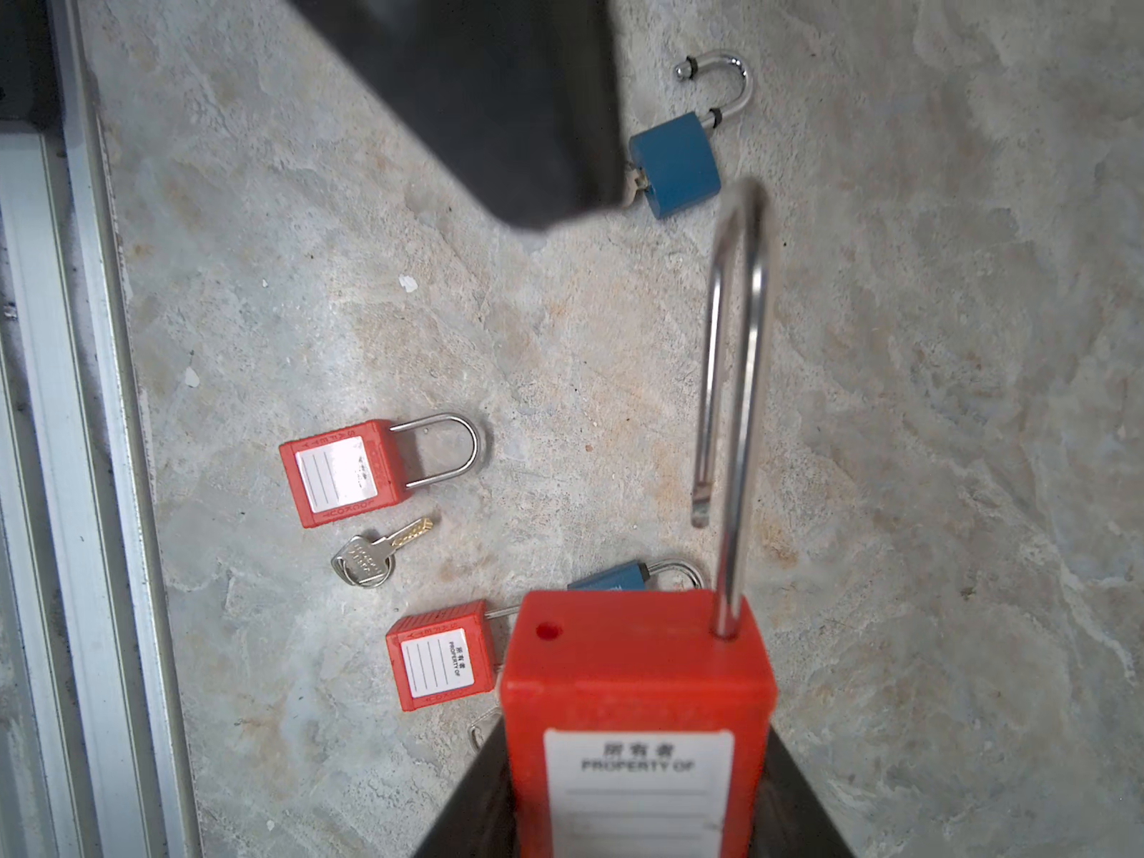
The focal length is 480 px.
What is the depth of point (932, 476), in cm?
27.7
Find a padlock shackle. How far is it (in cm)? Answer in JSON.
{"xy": [694, 66], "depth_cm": 23.8}
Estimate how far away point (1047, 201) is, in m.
0.271
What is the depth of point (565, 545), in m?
0.257
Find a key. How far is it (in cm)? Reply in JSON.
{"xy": [365, 561], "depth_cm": 24.4}
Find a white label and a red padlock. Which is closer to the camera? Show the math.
White label: at (637, 788), depth ≈ 7.0 cm
Red padlock: at (346, 472), depth ≈ 22.4 cm
Compare the depths: 7.0 < 22.4
Answer: white label
